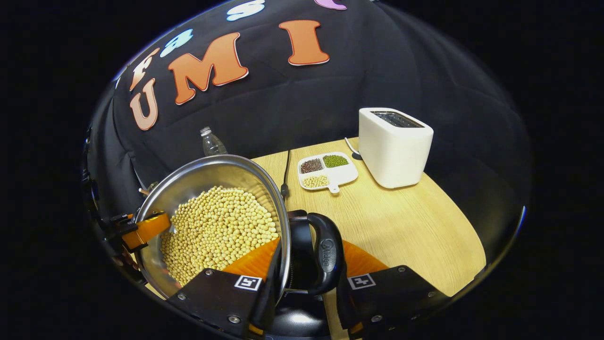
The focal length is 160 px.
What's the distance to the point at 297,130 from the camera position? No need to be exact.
0.60 meters.
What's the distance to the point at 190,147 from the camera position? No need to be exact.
0.57 meters.
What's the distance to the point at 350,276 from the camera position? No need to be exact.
0.07 meters.
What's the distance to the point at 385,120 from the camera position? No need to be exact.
0.30 meters.
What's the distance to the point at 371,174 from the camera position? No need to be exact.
0.35 meters.
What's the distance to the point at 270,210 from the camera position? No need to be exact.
0.18 meters.
